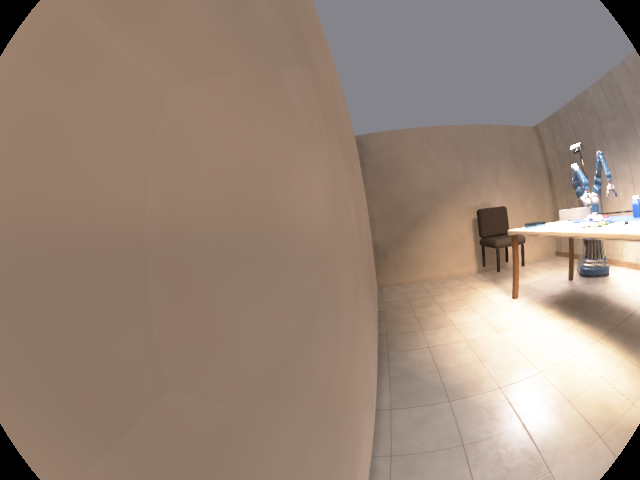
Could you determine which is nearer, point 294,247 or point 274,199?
point 274,199

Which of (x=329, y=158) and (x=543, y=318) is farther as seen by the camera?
(x=543, y=318)

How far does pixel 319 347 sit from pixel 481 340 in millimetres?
1688

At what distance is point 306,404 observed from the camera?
123mm

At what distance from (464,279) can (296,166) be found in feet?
11.30

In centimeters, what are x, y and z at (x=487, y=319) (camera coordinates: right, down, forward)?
(145.3, 69.0, 145.9)

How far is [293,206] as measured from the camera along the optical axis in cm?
15.6

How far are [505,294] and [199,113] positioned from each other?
281.0 centimetres

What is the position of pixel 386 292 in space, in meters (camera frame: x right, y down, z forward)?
(0.944, 0.745, 3.001)

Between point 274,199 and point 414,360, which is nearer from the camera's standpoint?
point 274,199

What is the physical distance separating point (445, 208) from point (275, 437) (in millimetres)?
3548

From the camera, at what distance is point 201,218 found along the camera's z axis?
0.07m

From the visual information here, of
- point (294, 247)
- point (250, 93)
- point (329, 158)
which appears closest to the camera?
point (250, 93)

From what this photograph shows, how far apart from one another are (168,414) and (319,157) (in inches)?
11.07

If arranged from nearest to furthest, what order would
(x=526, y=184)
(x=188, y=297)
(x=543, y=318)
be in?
(x=188, y=297), (x=543, y=318), (x=526, y=184)

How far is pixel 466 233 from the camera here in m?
2.92

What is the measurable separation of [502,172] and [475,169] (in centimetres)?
55.6

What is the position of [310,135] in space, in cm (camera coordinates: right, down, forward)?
(-1.1, -12.1, 23.7)

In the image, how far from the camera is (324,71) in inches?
21.12

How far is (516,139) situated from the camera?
2.55m

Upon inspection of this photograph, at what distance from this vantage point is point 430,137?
9.793 feet

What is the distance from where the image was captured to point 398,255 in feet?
10.53

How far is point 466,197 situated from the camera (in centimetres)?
289.8
